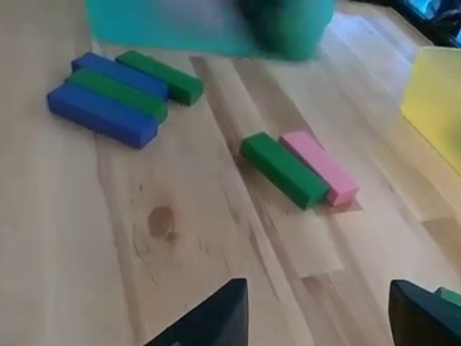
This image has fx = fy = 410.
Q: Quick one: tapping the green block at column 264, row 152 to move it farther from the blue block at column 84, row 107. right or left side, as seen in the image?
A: Left.
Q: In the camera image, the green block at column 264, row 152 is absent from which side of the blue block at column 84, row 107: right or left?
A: Left.
